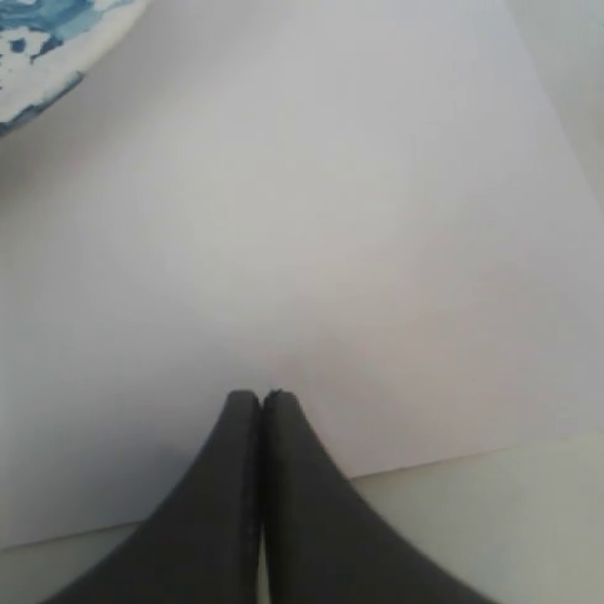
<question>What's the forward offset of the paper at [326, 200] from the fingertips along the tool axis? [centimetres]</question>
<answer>6.7 cm.</answer>
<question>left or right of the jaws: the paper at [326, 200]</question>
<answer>Right.</answer>
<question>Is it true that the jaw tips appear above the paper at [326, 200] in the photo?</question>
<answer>No.</answer>
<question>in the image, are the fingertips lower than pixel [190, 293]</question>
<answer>Yes.</answer>
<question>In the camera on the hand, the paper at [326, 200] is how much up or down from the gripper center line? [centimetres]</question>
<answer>3.1 cm up.</answer>
